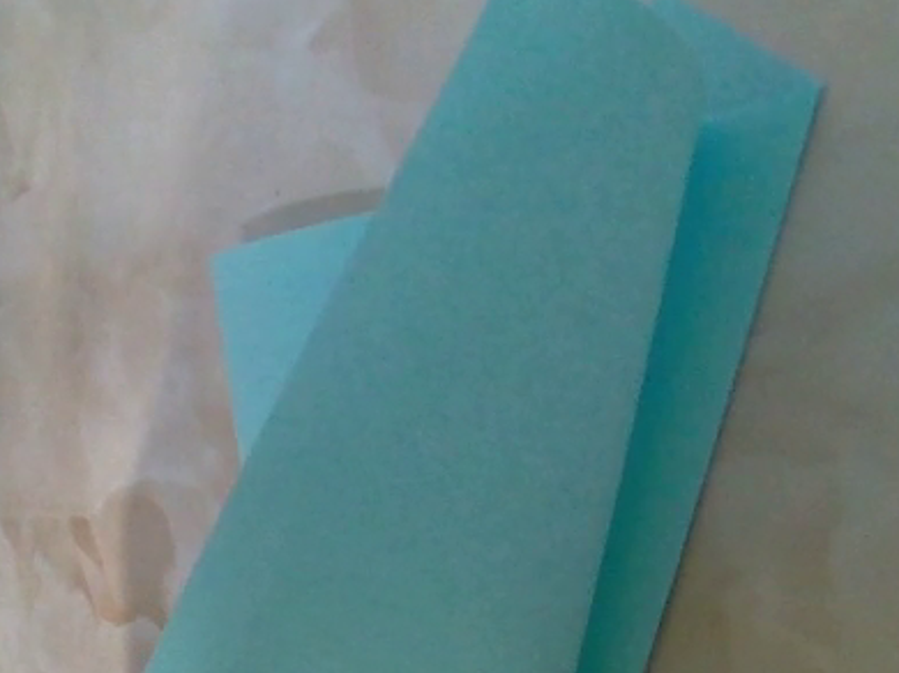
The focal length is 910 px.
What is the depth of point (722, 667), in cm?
8.3
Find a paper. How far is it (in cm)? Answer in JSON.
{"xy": [372, 644], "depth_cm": 8.8}
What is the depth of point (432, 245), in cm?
8.4
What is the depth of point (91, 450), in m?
0.170
